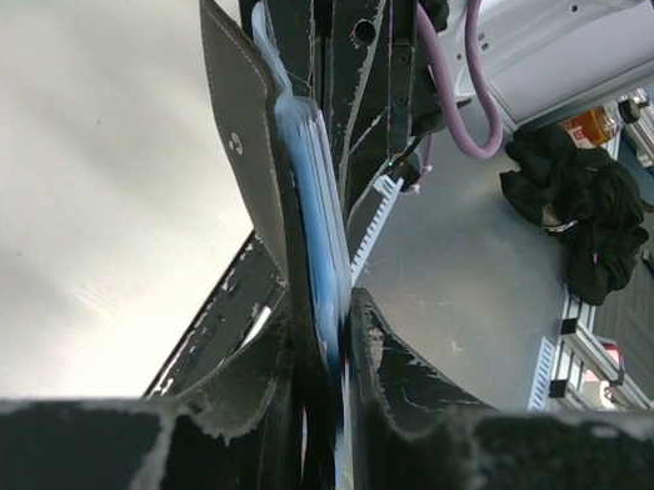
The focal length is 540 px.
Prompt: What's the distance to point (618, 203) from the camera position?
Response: 886 millimetres.

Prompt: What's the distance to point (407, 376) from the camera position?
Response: 85 millimetres.

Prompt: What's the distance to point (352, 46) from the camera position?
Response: 191 millimetres.

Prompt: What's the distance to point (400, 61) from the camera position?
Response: 221 millimetres.

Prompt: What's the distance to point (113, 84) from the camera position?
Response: 489 millimetres.

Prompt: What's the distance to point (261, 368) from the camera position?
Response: 90 millimetres.

